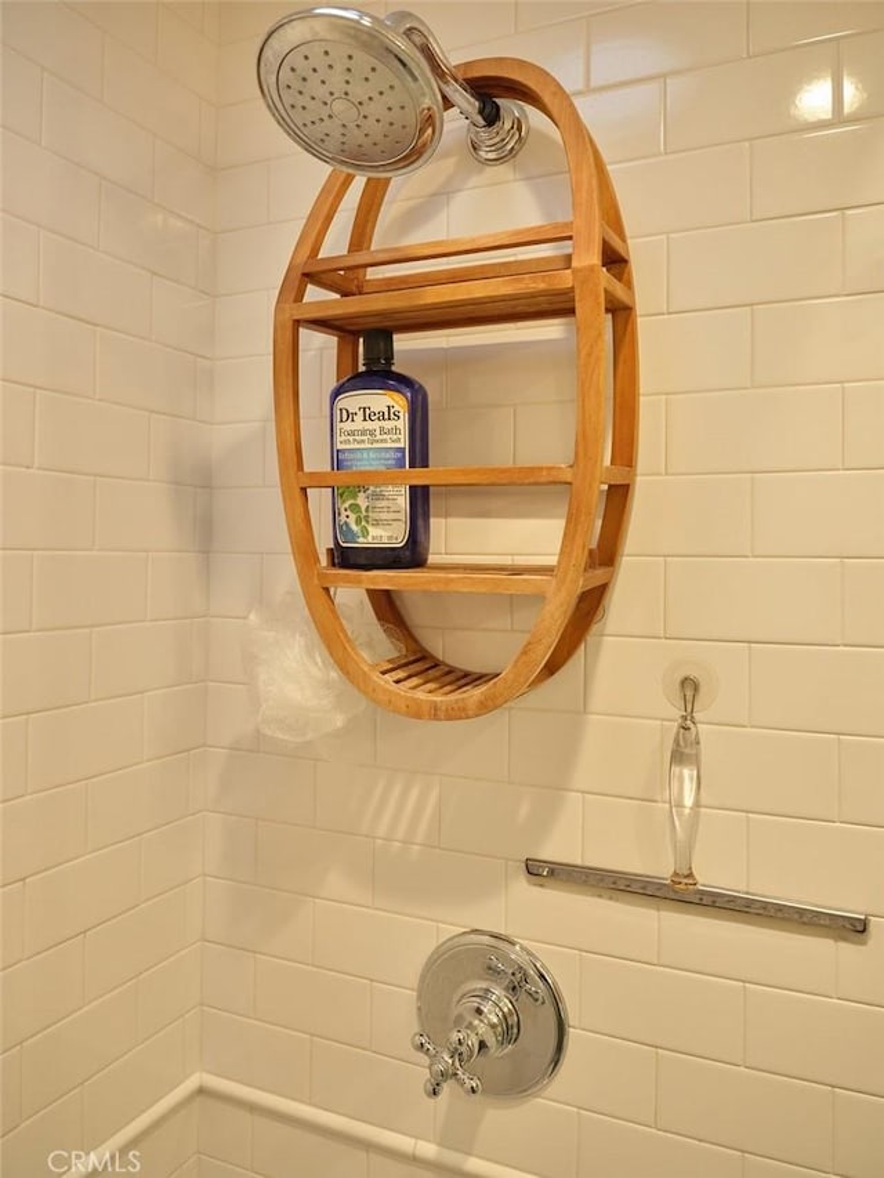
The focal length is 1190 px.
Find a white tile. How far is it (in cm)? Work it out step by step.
Position in the image: (746, 1111)
Edges: (659, 1083), (830, 1135)
Size in pixels = sqrt((830 - 659)^2 + (1135 - 1083)^2) = 179 px
Actual size: about 16.0 cm
Distance from the camera = focal length * actual size / size in pixels = 1190 * 16.0 / 179 = 106.4 cm
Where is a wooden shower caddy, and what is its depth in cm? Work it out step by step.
Position in the image: (467, 307)
Edges: (445, 716), (500, 58)
Size in pixels = sqrt((500 - 445)^2 + (716 - 58)^2) = 660 px
Actual size: about 58.1 cm
Distance from the camera = focal length * actual size / size in pixels = 1190 * 58.1 / 660 = 104.8 cm
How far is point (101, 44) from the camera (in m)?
1.16
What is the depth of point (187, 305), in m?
1.27
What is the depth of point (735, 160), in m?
1.06
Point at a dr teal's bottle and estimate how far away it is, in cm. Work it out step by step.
Position in the image: (380, 445)
Edges: (377, 329), (380, 566)
Size in pixels = sqrt((380 - 377)^2 + (566 - 329)^2) = 237 px
Actual size: about 21.4 cm
Distance from the camera = focal length * actual size / size in pixels = 1190 * 21.4 / 237 = 107.5 cm
